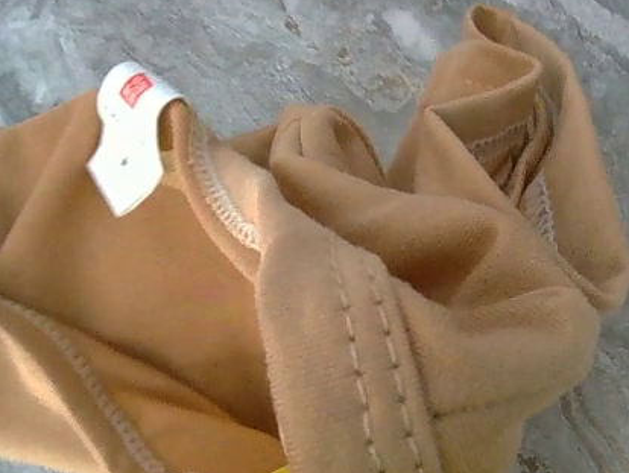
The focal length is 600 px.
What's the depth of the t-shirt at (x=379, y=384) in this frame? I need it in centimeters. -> It's 6.6 centimeters away.
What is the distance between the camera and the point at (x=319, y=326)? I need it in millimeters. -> Depth: 69 millimeters.
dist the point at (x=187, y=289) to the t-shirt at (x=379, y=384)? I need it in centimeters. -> I'd say 9.5 centimeters.
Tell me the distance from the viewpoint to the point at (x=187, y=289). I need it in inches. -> The depth is 6.0 inches.
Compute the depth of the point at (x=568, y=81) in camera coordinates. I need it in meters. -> It's roughly 0.186 meters from the lens.
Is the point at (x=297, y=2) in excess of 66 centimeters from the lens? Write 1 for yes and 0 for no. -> 0
